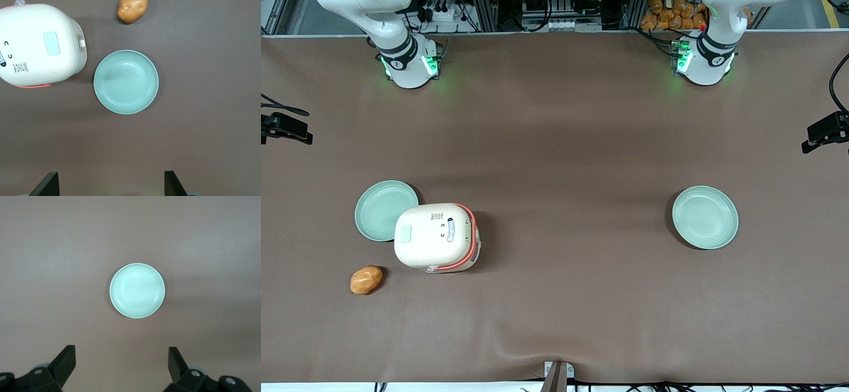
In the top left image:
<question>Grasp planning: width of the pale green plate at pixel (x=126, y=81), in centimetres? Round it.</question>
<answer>20 cm</answer>
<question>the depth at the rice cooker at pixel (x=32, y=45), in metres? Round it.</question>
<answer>0.36 m</answer>
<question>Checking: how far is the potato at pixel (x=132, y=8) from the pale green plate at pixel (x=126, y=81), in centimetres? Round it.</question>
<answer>20 cm</answer>
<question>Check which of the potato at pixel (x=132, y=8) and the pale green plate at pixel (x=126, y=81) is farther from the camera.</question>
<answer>the pale green plate</answer>
